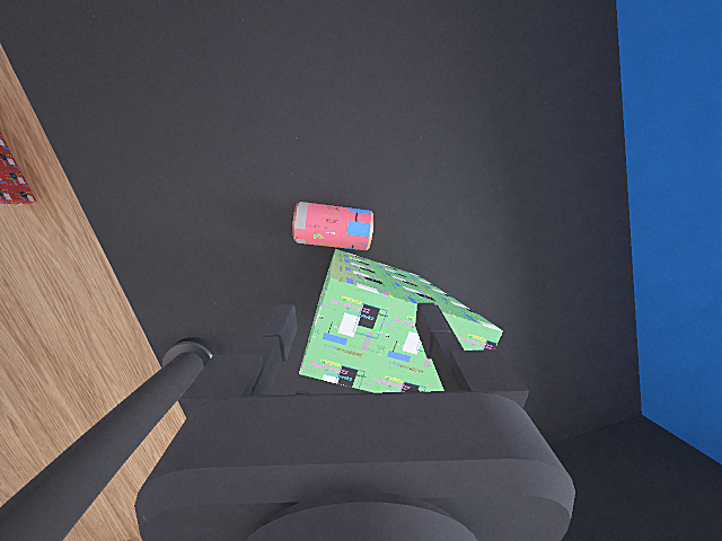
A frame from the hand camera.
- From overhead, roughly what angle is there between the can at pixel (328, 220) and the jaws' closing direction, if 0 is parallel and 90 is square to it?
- 7 deg
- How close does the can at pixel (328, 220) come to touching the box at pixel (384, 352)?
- 0.6 centimetres
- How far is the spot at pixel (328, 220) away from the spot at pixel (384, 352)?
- 22.6 centimetres
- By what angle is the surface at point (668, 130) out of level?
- 90 deg
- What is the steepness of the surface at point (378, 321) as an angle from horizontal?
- 0 deg
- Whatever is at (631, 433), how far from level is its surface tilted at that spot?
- 90 deg
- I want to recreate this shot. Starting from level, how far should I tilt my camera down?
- 79 deg
